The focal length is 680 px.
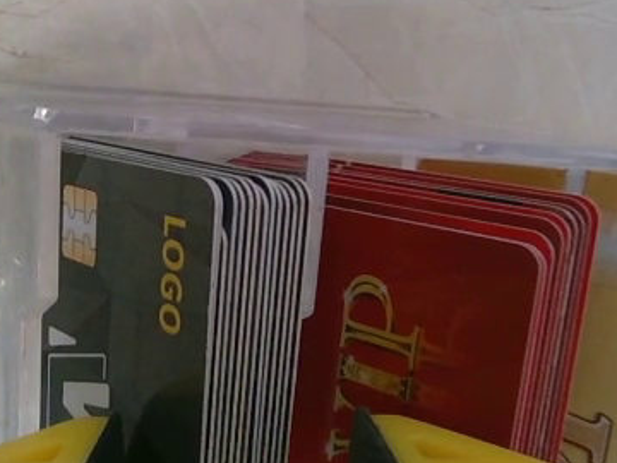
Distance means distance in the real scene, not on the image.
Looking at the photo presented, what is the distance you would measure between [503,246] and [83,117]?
77 mm

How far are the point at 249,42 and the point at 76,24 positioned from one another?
33mm

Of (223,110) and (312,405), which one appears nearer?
(312,405)

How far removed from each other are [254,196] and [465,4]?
0.086 m

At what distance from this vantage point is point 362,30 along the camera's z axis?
5.37 inches

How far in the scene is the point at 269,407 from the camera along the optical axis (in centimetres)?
8.8

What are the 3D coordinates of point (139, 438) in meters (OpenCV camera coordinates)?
(-0.023, 0.028, 0.089)

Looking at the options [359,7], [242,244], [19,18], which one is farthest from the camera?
[359,7]

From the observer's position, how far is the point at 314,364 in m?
0.100

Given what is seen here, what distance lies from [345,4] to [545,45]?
48mm

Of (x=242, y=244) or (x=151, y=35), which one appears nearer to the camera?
(x=242, y=244)

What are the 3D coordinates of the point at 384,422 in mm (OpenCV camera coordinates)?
(9, 24, 87)

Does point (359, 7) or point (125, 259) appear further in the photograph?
point (359, 7)

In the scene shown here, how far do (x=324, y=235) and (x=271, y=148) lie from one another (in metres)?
0.041

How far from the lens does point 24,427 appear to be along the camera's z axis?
13.0cm

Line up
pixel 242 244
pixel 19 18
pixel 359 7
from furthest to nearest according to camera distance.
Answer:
1. pixel 359 7
2. pixel 19 18
3. pixel 242 244

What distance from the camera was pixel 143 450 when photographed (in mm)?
89

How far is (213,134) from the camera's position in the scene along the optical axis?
0.425 ft

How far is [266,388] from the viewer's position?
0.087m

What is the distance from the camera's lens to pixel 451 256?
9.2cm

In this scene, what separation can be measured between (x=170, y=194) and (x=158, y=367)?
2.3cm

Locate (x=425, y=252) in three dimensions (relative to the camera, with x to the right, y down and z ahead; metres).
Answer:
(0.016, 0.003, 0.093)

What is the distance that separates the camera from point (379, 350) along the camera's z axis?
0.097 metres
